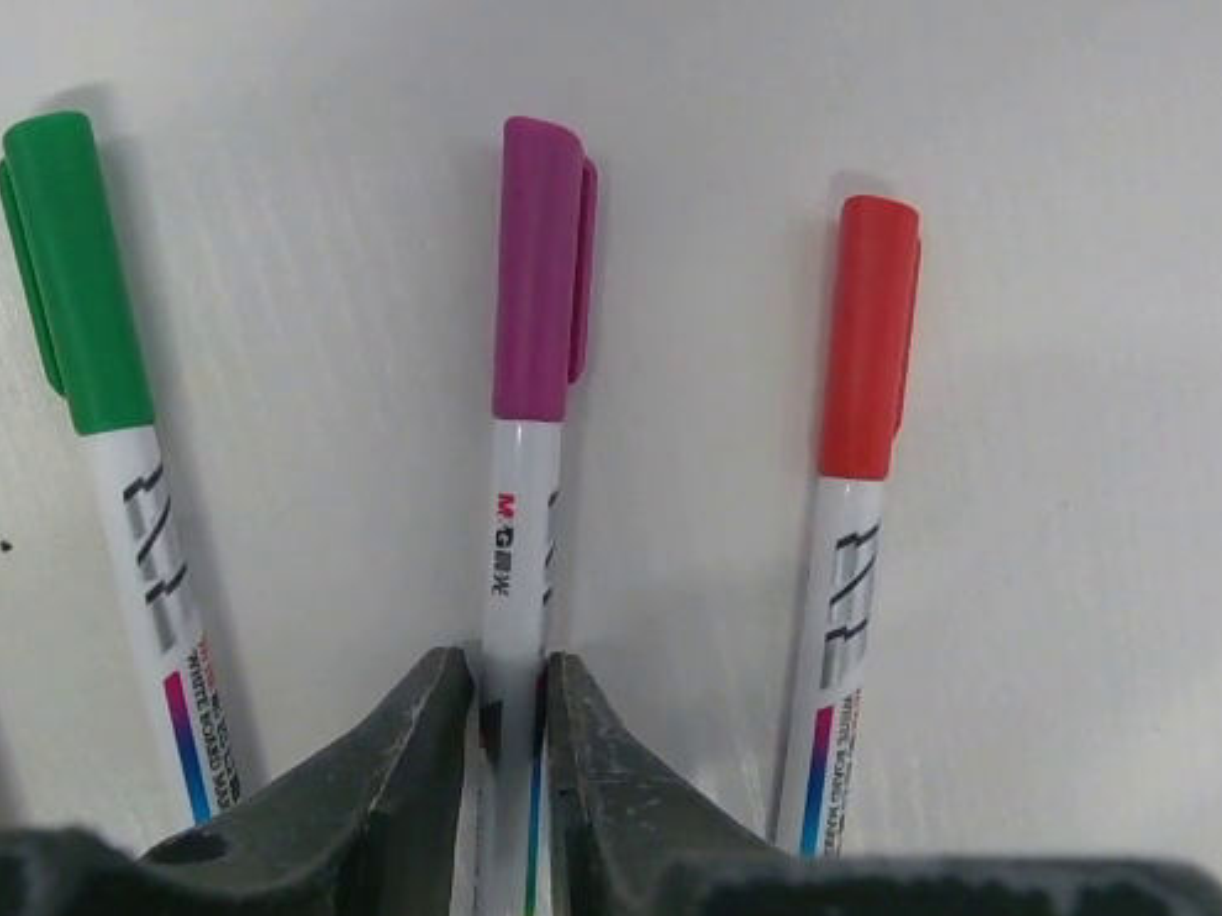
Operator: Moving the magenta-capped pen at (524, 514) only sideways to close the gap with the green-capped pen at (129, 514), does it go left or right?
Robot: left
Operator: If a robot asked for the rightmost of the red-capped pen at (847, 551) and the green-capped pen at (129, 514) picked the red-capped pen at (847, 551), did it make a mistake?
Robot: no
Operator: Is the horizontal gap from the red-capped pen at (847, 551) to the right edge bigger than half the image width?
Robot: no
